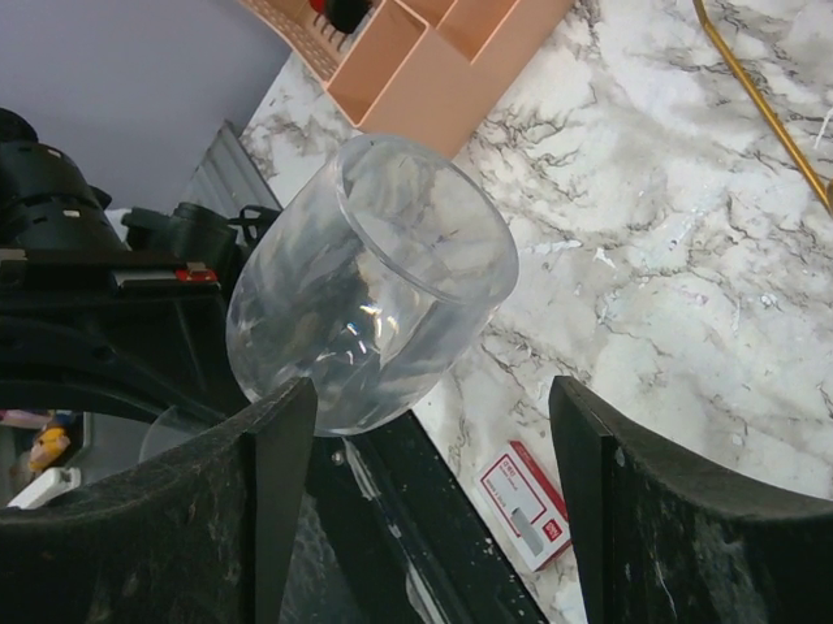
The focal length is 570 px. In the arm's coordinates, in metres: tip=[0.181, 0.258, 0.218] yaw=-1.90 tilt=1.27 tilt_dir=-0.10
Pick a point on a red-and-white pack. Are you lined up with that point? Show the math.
Red-and-white pack: pixel (522, 497)
Spot straight below the gripper: (674, 443)
Offset right in the image ≈ -0.088 m
Offset up in the image ≈ -0.026 m
Image right, in the arm's axes = (cos(yaw), sin(yaw)) = (cos(-1.90), sin(-1.90)) = (-0.323, -0.946)
Image up, in the arm's axes = (-sin(yaw), cos(yaw)) = (0.946, -0.323)
Move = offset right × image right + offset up × image up = -0.088 × (-0.323, -0.946) + (-0.026) × (0.946, -0.323) = (0.004, 0.092) m
Goal = tip + move = (0.181, 0.258) + (0.004, 0.092) = (0.185, 0.350) m
Length of the move = √(0.004² + 0.092²) = 0.092 m
Lined up (within 0.02 m)? 0.092 ≥ 0.02, so no
